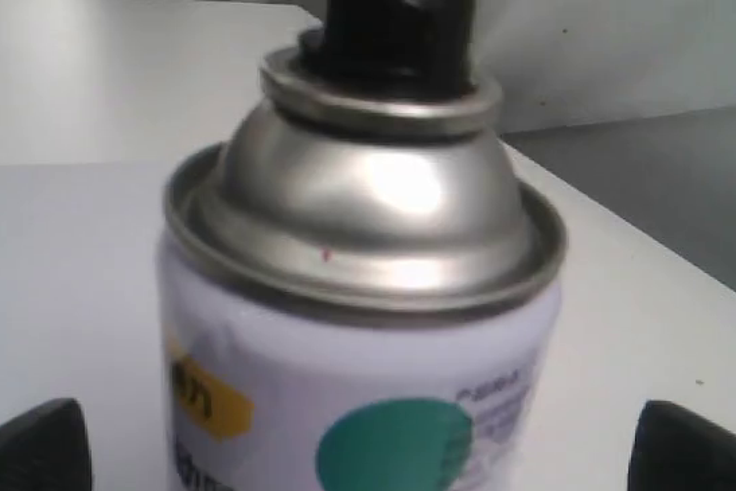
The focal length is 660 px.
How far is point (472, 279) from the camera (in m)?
0.080
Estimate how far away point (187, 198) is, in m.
0.090
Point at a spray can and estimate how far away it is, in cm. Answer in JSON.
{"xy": [358, 261], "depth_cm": 7.7}
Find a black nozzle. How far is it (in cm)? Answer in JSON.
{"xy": [380, 47], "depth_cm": 7.9}
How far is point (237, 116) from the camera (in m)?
0.537
